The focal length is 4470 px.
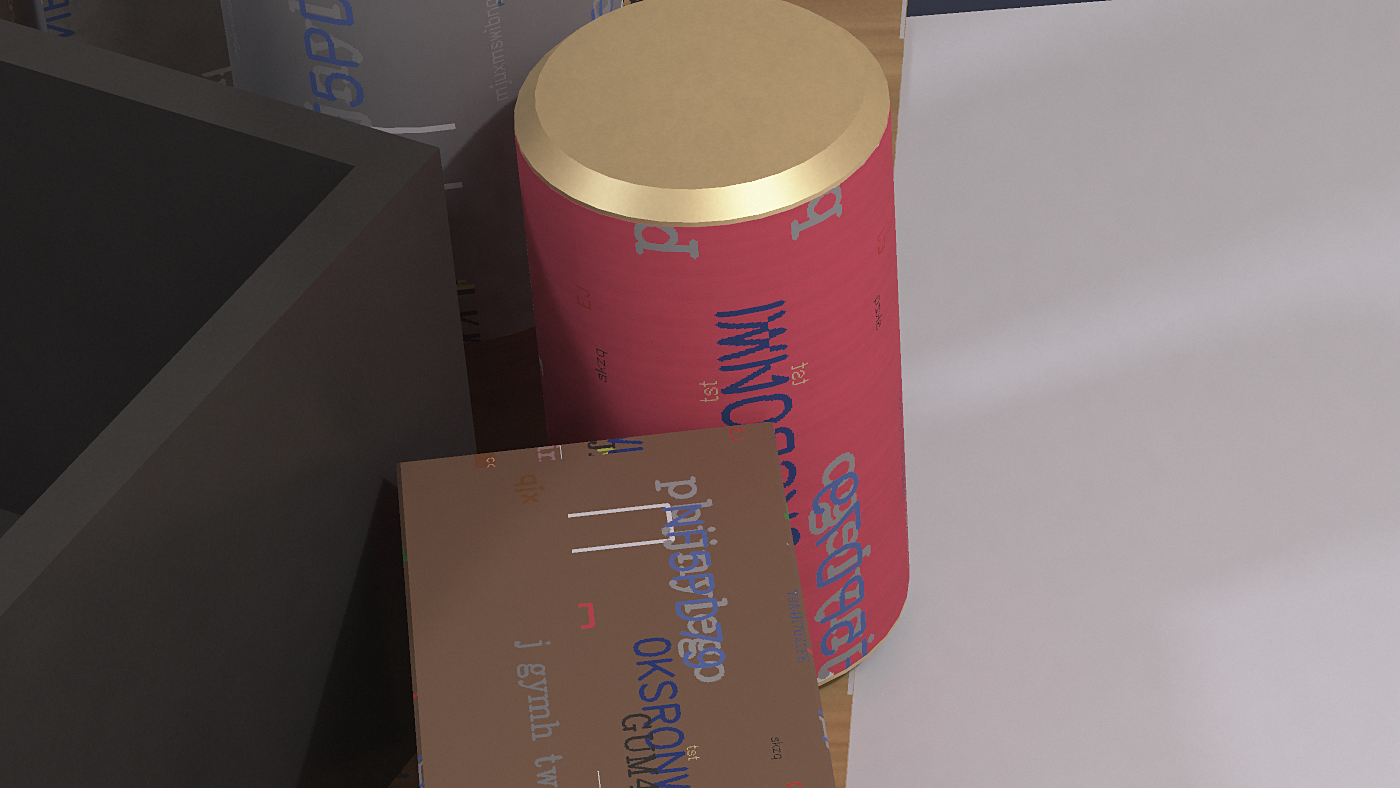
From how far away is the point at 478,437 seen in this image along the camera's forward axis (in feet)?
2.872

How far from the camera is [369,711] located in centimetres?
81.1

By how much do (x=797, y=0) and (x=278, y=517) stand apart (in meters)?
0.287

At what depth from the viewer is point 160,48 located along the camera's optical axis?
908 mm

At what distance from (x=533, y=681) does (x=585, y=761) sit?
2.1cm

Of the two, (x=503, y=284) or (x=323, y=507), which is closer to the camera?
(x=323, y=507)

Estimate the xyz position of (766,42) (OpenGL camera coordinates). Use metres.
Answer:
(0.012, 0.062, -0.789)

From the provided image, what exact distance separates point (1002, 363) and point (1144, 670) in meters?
0.094

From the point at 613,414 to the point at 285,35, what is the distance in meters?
0.097

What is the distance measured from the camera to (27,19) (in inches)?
36.36

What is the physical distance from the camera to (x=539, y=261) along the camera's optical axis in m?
0.788

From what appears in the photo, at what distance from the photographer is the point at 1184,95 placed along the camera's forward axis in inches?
38.43

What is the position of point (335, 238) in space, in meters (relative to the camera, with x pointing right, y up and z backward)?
(-0.062, 0.026, -0.757)

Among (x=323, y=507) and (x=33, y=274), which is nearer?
(x=323, y=507)

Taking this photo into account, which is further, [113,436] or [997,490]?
[997,490]

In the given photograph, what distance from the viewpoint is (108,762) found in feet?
2.402

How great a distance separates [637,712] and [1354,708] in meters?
0.164

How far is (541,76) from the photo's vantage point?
0.786 metres

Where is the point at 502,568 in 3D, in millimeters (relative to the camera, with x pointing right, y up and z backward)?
(-34, -30, -761)

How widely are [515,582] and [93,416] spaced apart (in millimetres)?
131

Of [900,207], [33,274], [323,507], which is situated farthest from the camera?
[900,207]

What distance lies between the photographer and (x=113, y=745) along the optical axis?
2.402 ft

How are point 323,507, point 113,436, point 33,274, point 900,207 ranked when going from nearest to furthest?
point 113,436 < point 323,507 < point 33,274 < point 900,207
